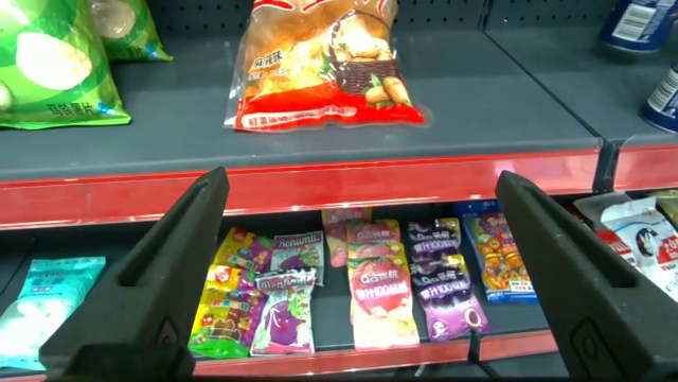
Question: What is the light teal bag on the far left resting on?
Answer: The light teal bag is resting on the lower shelf.

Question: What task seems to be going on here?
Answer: The gripper seems to be picking or placing snack packages on a store shelf.

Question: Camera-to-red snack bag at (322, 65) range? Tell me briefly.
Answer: Around 31.1 cm.

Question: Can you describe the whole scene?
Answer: Two dark grey store shelves with red front edges hold colorful packaged snacks and a couple of blue cans. Two dark gripper fingers reach in from the bottom corners of the view.

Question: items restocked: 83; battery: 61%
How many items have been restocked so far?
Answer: 83 items

